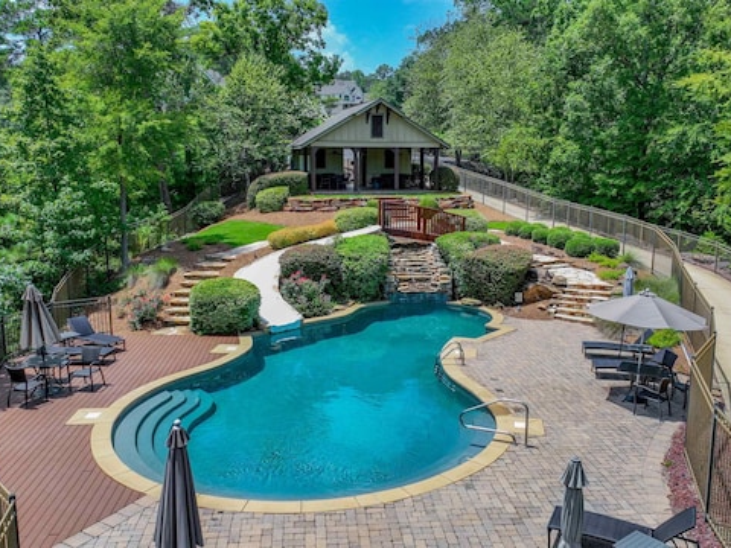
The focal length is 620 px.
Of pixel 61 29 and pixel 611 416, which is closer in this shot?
pixel 611 416

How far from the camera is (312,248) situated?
21.7 m

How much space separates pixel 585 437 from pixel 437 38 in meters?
71.1

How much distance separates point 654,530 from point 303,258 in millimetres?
15393

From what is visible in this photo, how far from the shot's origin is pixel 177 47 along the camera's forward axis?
2409 cm

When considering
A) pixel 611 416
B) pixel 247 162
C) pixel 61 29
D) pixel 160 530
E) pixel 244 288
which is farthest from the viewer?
pixel 247 162

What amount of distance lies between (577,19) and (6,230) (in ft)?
99.4

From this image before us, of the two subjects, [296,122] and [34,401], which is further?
[296,122]

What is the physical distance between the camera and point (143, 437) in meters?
11.7

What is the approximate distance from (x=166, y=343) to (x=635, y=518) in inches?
500

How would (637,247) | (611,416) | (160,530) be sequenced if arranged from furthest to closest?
1. (637,247)
2. (611,416)
3. (160,530)

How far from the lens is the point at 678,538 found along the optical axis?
7553mm

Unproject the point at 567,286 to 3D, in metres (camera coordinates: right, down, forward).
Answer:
(6.80, 0.44, 20.70)

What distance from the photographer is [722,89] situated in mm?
22558

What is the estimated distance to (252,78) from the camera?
37960 millimetres

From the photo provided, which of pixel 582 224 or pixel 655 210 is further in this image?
pixel 655 210

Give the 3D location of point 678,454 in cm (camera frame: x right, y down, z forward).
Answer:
(521, 300, 1020)

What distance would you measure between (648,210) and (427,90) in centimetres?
2999

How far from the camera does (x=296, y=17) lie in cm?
4932

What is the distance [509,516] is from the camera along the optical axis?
8446mm

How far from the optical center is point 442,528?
8.16 metres

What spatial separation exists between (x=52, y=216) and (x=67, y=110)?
3.88 m

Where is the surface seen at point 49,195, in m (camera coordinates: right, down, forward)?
(-10.48, -2.60, 20.52)
